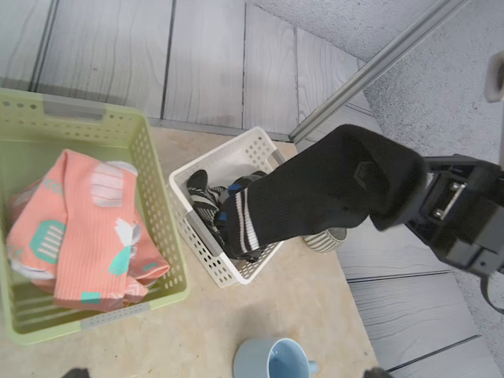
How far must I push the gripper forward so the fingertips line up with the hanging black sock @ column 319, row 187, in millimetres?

Around 171 millimetres to go.

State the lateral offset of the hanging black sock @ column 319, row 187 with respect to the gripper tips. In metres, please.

That's 0.09 metres to the right.

